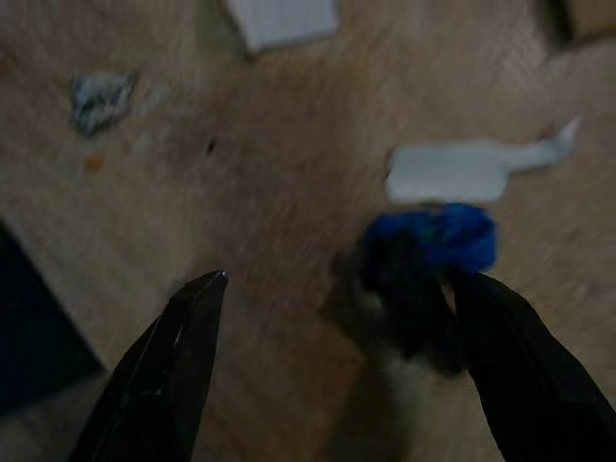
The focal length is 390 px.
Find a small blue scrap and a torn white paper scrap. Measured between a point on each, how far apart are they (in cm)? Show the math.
Small blue scrap: at (456, 236), depth ≈ 10.8 cm
Torn white paper scrap: at (467, 170), depth ≈ 12.2 cm
Offset in the image plane ≈ 2.2 cm
Depth offset = 12.2 − 10.8 = 1.4 cm
Straight-line distance = √(offset in the image plane² + depth offset²) = √(2.2² + 1.4²) = 2.6 cm
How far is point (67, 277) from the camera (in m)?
0.13
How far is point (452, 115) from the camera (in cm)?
12.7
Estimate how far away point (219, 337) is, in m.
0.12
